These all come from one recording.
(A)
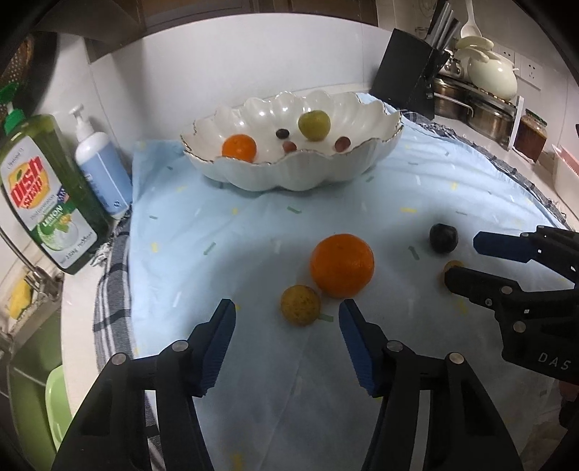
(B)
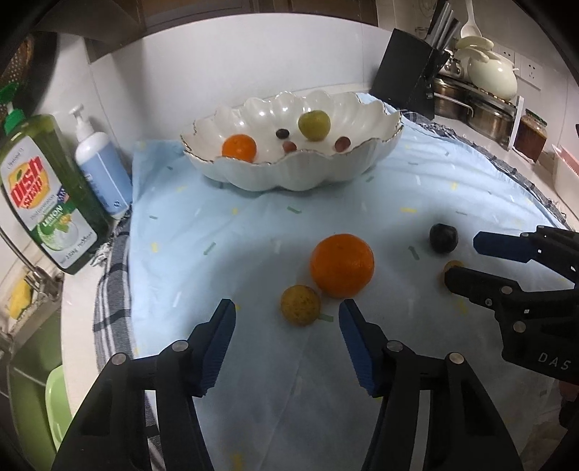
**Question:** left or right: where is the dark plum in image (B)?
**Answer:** right

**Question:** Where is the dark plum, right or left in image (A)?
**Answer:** right

